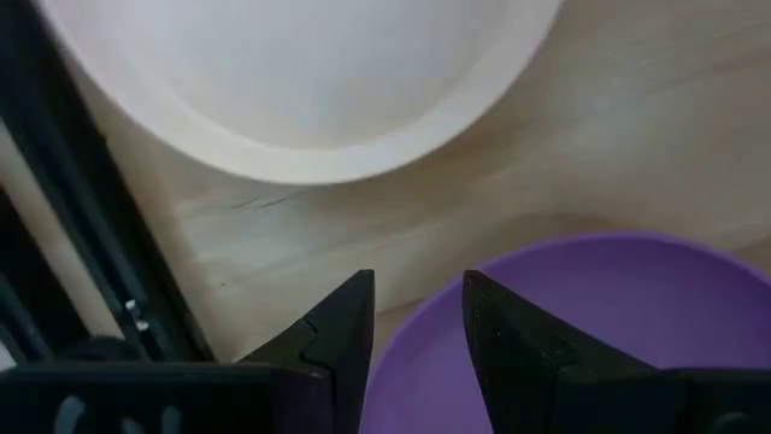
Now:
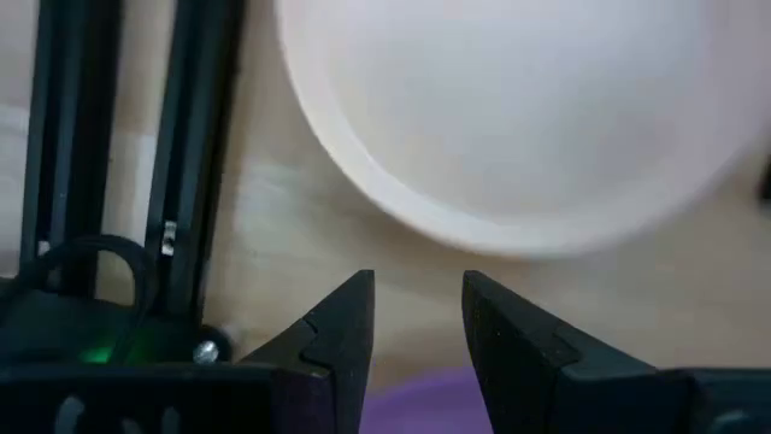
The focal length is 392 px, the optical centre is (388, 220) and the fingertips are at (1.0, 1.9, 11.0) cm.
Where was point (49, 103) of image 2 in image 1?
out of view
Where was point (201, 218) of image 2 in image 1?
[156, 282]
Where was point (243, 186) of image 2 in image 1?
[175, 233]
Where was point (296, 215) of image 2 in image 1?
[236, 229]
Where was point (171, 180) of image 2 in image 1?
[104, 266]
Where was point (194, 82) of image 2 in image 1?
[64, 172]
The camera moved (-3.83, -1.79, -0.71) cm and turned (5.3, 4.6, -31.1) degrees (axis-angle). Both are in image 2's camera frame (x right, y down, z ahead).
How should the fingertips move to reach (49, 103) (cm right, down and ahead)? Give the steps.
Match in image 1: out of view, so can't triangulate
Estimated depth ≈ 16.0 cm
Right of the camera ≈ -14.0 cm
Down from the camera ≈ -4.9 cm
From the fingertips = (right, down, depth) - fingertips = (-14.0, -4.9, 16.0) - (1.0, 1.9, 11.0) = (-15.0, -6.8, 5.0) cm
If I closed now, would that point be between the fingertips? no
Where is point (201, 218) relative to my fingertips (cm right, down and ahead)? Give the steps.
Match in image 1: (156, 282)
Lens distortion: small
With the camera's turn undone = (156, 282) rotated by (-5.3, -4.6, 31.1) degrees = (103, 176)
Parallax in x = 103 - 201 = -98 px
Pixels from centre = 103 - 388 = -285 px
Depth = (focal length · move right - pixels from centre · move ahead) / parallax = (392 · (-3.83) - (-285) · (-0.71)) / (-98) = (-1501.36 - 202.35) / (-98) = -1703.71 / (-98) = 17.4 cm
Right of the camera = (x - centre x) · depth / focal length = (201 - 388) · 17.4 / 392 = -8.3 cm
Down from the camera = (y - centre y) · depth / focal length = (218 - 220) · 17.4 / 392 = -0.1 cm
From the fingertips = (right, down, depth) - fingertips = (-8.3, -0.1, 17.4) - (1.0, 1.9, 11.0) = (-9.3, -2.0, 6.4) cm
If I closed now, would that point be between the fingertips? no
